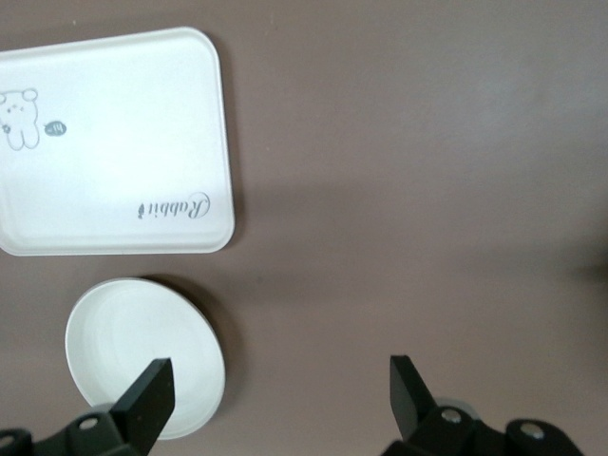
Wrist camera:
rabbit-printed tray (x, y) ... (115, 142)
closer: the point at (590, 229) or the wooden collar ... No wooden collar visible
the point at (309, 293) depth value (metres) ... 0.381
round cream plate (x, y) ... (142, 355)
